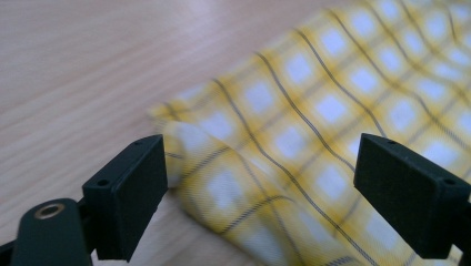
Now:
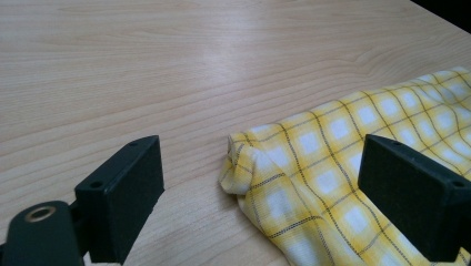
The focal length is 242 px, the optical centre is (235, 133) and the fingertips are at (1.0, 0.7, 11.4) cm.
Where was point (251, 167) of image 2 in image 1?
[179, 151]
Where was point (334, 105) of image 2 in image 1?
[290, 39]
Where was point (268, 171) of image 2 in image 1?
[203, 150]
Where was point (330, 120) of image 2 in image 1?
[285, 60]
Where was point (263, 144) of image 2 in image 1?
[195, 113]
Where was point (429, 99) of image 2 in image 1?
[416, 3]
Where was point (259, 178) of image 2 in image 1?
[192, 163]
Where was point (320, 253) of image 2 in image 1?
[283, 244]
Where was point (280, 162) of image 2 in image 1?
[221, 132]
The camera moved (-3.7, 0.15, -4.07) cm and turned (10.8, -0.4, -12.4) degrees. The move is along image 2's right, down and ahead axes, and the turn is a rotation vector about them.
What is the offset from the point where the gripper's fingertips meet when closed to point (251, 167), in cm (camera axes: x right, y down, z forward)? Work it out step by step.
In image 1: (179, 151)
Lens distortion: small
With the camera's turn undone = (179, 151) rotated by (-10.8, 0.4, 12.4) degrees = (172, 185)
Disparity in x = 172 − 251 = -79 px
Pixels from centre = 172 − 235 = -63 px
Depth = (focal length × move right − pixels from centre × move ahead) / disparity = (242 × (-3.7) − (-63) × (-4.07)) / (-79) = (-895.4 − 256.41) / (-79) = -1151.81 / (-79) = 14.6 cm
Right of the camera = (x − centre x) × depth / focal length = (251 − 235) × 14.6 / 242 = 1.0 cm
Down from the camera = (y − centre y) × depth / focal length = (167 − 133) × 14.6 / 242 = 2.1 cm
From the fingertips = (right, down, depth) − fingertips = (1.0, 2.1, 14.6) − (1.0, 0.7, 11.4) = (0.0, 1.4, 3.2) cm
Between the fingers? no
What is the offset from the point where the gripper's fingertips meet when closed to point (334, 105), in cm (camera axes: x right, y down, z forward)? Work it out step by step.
In image 1: (290, 39)
Lens distortion: small
With the camera's turn undone = (290, 39) rotated by (-10.8, 0.4, 12.4) degrees = (302, 101)
Disparity in x = 302 − 334 = -32 px
Pixels from centre = 302 − 235 = 67 px
Depth = (focal length × move right − pixels from centre × move ahead) / disparity = (242 × (-3.7) − 67 × (-4.07)) / (-32) = (-895.4 − (-272.69)) / (-32) = -622.71 / (-32) = 19.5 cm
Right of the camera = (x − centre x) × depth / focal length = (334 − 235) × 19.5 / 242 = 8.0 cm
Down from the camera = (y − centre y) × depth / focal length = (105 − 133) × 19.5 / 242 = -2.3 cm
From the fingertips = (right, down, depth) − fingertips = (8.0, -2.3, 19.5) − (1.0, 0.7, 11.4) = (7.0, -3.0, 8.1) cm
Between the fingers? no
